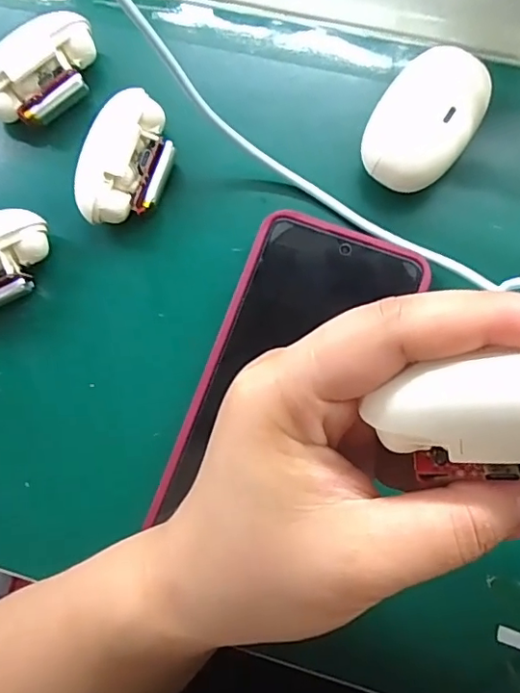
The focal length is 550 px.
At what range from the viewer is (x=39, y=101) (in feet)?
0.881

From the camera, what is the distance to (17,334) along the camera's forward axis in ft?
0.902

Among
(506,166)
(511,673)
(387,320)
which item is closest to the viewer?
(387,320)

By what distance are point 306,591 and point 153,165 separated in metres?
0.199

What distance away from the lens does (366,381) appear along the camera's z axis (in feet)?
0.442

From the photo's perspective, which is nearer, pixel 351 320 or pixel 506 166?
pixel 351 320

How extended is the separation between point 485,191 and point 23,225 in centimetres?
22.0

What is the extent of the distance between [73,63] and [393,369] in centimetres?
23.5

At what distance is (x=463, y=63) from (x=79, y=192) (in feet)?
0.604

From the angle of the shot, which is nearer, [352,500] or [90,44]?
[352,500]

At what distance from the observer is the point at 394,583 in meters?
0.138

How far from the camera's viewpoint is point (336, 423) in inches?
5.73

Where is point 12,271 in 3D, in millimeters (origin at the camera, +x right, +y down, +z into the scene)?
(-116, -35, 257)

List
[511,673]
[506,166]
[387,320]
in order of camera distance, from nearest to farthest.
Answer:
[387,320]
[511,673]
[506,166]

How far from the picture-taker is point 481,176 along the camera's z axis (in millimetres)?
265

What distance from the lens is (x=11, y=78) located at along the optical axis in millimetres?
261

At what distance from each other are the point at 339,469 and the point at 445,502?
0.092 feet

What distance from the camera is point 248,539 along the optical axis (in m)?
0.144

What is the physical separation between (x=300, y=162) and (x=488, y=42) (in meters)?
0.111

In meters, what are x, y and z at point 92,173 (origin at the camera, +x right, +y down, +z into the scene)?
(-0.077, -0.079, 0.254)

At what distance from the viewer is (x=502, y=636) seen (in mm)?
237

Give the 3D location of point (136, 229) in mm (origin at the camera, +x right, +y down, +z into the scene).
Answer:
(-62, -58, 275)

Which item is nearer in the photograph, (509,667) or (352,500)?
(352,500)
